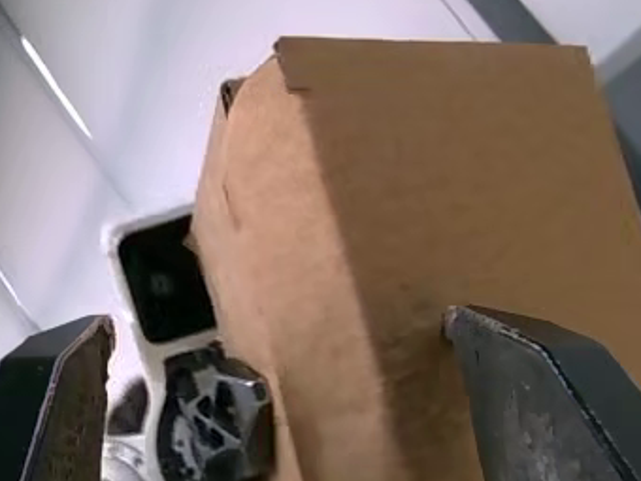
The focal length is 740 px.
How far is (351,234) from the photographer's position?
10.1 centimetres

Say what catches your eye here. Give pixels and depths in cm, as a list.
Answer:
- box [436, 325]: 10.3 cm

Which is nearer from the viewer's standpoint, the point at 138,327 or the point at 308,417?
the point at 308,417

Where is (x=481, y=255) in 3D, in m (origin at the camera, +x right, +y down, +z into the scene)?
(0.023, 0.002, 0.109)

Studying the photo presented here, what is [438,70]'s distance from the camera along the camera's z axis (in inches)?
4.45

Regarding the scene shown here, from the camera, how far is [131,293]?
0.780ft

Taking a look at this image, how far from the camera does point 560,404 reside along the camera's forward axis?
7.3cm

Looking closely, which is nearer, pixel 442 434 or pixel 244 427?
pixel 442 434

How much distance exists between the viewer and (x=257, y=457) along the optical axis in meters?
0.139

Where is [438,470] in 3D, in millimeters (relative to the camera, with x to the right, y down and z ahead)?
(15, 30, 97)

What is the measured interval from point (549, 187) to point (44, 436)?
8.4cm

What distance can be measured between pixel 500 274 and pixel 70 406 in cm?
6.4

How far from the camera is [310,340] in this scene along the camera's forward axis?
10.8 cm

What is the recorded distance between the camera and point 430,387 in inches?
3.94

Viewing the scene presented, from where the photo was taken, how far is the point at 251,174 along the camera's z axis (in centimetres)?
11.3

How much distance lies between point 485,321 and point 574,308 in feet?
0.104

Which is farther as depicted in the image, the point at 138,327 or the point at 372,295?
the point at 138,327

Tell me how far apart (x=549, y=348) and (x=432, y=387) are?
0.083ft
